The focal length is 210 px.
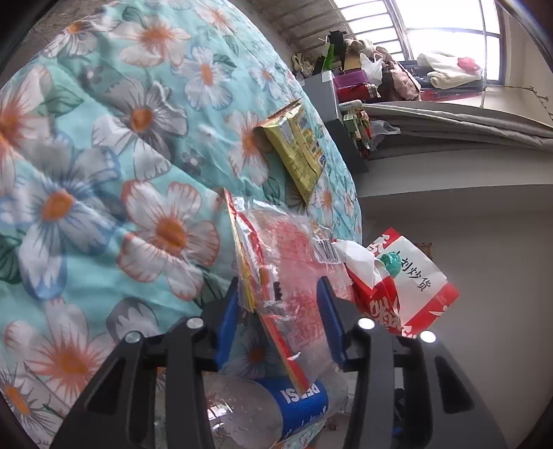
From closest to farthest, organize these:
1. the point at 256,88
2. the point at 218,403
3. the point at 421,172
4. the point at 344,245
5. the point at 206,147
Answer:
the point at 218,403 → the point at 206,147 → the point at 256,88 → the point at 344,245 → the point at 421,172

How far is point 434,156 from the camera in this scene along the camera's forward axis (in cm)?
108.7

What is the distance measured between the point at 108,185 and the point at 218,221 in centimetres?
7.9

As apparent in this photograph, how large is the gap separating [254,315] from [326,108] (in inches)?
36.31

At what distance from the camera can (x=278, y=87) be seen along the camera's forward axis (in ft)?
0.75

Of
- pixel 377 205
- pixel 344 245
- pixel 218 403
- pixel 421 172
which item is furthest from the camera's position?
pixel 377 205

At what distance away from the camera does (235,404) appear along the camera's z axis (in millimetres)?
91

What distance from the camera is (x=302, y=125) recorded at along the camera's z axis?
0.23 meters

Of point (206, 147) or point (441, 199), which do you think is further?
point (441, 199)

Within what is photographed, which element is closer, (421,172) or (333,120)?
(333,120)

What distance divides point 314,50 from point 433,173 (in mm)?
1549

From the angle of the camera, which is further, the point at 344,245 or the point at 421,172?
the point at 421,172

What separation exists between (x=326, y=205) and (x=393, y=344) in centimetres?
25.2

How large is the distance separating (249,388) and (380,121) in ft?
4.41

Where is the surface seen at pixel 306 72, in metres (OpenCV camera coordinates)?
(0.260, -1.329, 1.507)

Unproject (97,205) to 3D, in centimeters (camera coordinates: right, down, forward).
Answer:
(-8.7, -1.0, 7.7)

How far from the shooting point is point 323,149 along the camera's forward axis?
1.052 feet

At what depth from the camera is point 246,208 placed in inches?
5.58

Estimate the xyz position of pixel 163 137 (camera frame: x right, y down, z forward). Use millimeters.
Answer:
(-69, -54, 110)

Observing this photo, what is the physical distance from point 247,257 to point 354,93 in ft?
3.34

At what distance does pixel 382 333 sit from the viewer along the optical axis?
0.07m

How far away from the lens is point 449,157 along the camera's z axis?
1021 millimetres

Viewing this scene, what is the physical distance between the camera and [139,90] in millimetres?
92
